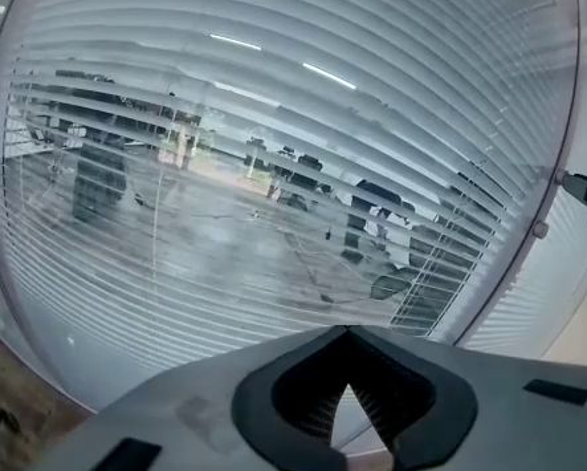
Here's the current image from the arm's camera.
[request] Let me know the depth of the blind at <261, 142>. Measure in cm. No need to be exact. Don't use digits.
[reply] Eighteen centimetres.
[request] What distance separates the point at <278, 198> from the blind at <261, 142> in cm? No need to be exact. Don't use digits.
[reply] Six centimetres.
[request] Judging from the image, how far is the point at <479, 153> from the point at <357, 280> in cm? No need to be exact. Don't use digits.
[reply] Twenty-two centimetres.
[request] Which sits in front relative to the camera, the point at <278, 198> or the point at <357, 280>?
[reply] The point at <278, 198>.
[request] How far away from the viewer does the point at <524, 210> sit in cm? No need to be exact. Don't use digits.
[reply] Nineteen centimetres.
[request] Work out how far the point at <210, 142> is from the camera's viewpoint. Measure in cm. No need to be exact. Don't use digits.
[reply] Eighteen centimetres.
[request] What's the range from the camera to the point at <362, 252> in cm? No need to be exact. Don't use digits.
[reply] Twenty-two centimetres.
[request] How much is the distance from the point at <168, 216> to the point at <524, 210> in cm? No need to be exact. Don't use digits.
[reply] Fifty centimetres.
